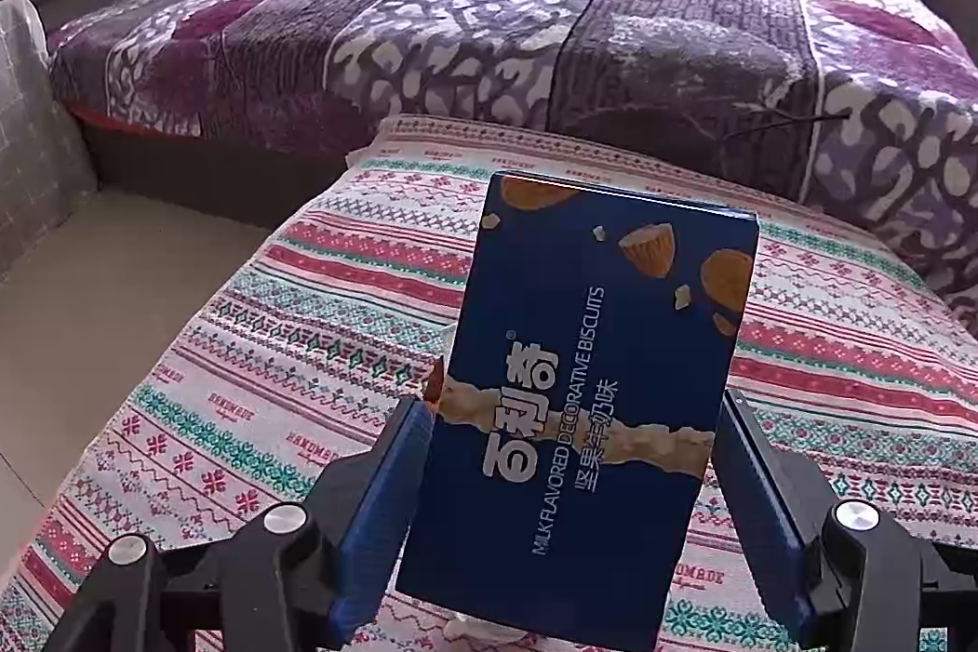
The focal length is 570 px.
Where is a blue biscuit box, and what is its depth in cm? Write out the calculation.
Pixel: (584, 380)
Edges: (445, 377), (712, 439)
Apparent size = √((712 - 445)² + (439 - 377)²) = 274 px
True size ≈ 5.2 cm
Distance = focal length · true size / apparent size = 570 · 5.2 / 274 = 10.8 cm
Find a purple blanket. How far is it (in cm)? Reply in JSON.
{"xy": [760, 58], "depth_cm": 52.5}
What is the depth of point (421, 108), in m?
0.60
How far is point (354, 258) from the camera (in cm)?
41.5
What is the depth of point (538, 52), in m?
0.56
